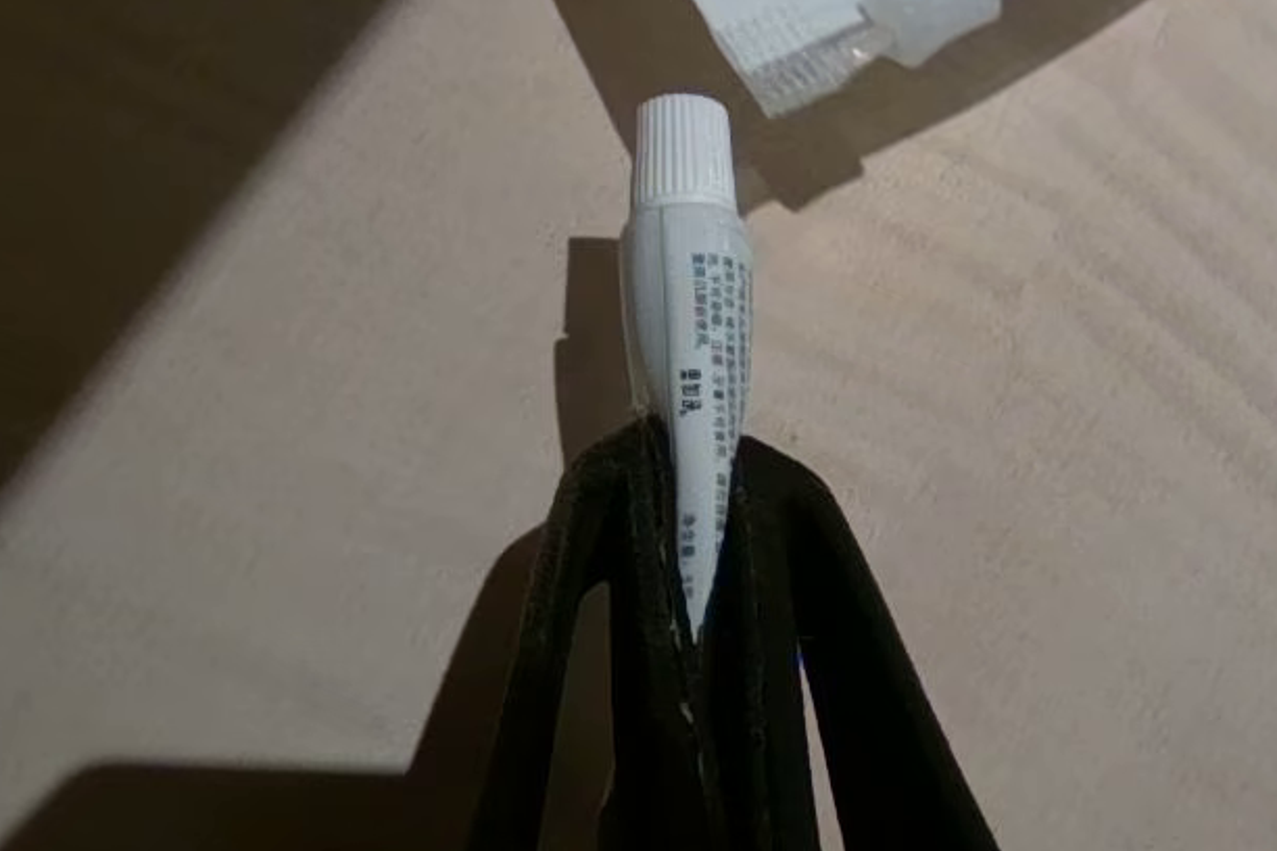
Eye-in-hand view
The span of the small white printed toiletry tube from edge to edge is 1.1 cm.
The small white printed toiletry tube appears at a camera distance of 12.2 cm.
